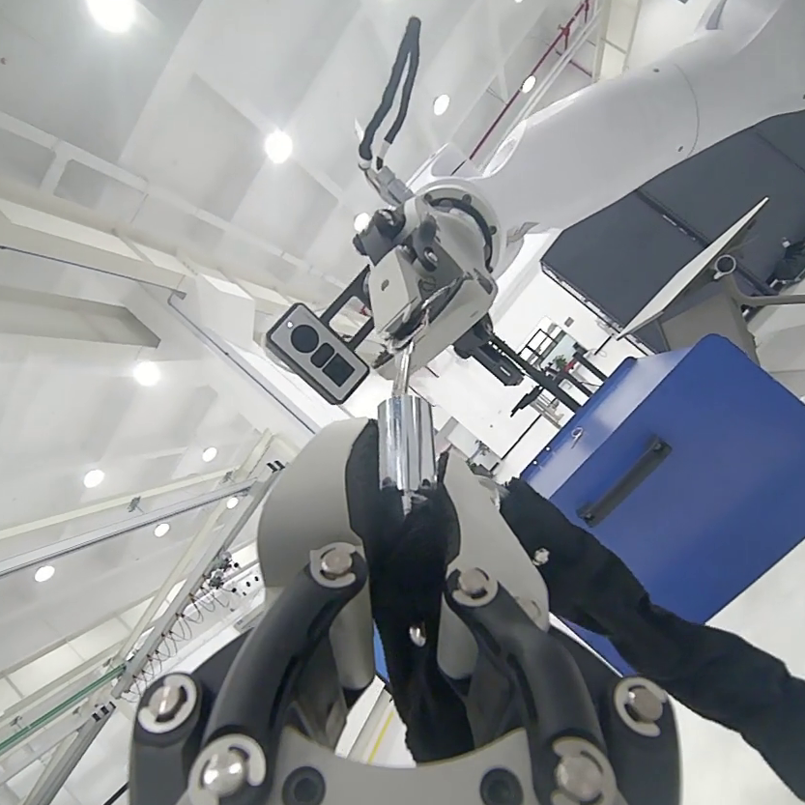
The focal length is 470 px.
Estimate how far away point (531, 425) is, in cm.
743.5
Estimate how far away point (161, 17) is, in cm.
325.1
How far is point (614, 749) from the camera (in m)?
0.065
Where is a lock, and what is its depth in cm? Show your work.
Location: (409, 440)
Edges: (379, 442), (434, 440)
Span in the image = √((434 - 379)² + (442 - 440)²) = 55 px
Physical span ≈ 1.5 cm
Distance from the camera = focal length · physical span / span in the image = 470 · 1.5 / 55 = 12.8 cm
